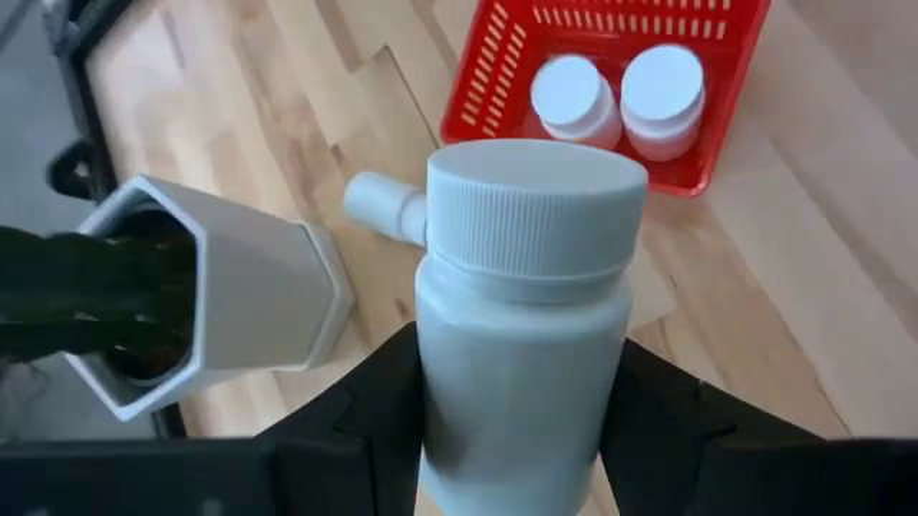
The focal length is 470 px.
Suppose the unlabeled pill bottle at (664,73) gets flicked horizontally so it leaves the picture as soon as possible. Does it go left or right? right
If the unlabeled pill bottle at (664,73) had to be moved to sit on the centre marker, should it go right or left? left
